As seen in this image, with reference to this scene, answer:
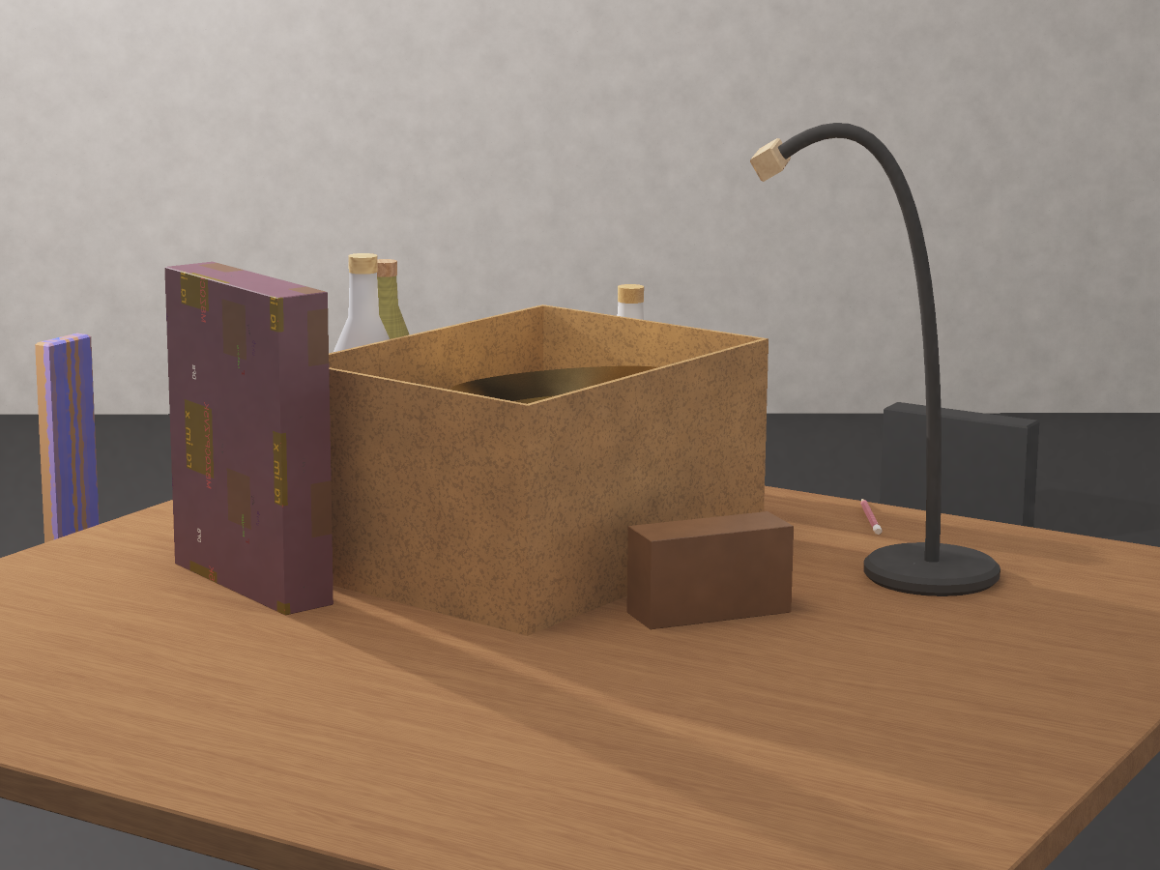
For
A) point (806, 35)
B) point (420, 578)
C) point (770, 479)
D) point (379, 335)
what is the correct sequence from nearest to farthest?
point (420, 578) → point (379, 335) → point (770, 479) → point (806, 35)

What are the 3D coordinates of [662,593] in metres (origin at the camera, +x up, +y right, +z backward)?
(-0.148, 0.078, -2.186)

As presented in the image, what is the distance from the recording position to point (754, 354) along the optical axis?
2410mm

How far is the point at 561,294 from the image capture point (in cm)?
574.8

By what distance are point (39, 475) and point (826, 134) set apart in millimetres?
3290

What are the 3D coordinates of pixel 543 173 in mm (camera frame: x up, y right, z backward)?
(636, -88, -5675)

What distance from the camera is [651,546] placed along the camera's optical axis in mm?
2171

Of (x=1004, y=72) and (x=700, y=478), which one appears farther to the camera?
(x=1004, y=72)

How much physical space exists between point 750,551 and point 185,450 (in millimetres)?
577

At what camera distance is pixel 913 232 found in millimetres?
2274

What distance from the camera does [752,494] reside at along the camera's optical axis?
2.448 meters

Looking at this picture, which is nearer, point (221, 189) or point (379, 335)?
point (379, 335)

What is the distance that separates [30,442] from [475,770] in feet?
12.622

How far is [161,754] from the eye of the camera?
1876 mm

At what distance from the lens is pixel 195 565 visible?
7.706ft

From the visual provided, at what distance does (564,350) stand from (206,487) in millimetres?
475

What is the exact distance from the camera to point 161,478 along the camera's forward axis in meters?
5.174
